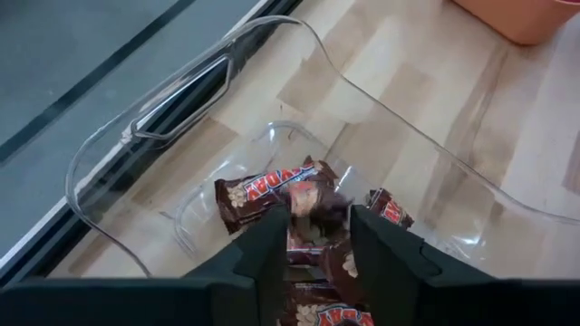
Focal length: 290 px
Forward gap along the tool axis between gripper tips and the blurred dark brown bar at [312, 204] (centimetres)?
9 centimetres
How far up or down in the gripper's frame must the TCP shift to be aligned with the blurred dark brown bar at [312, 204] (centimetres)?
4 centimetres down
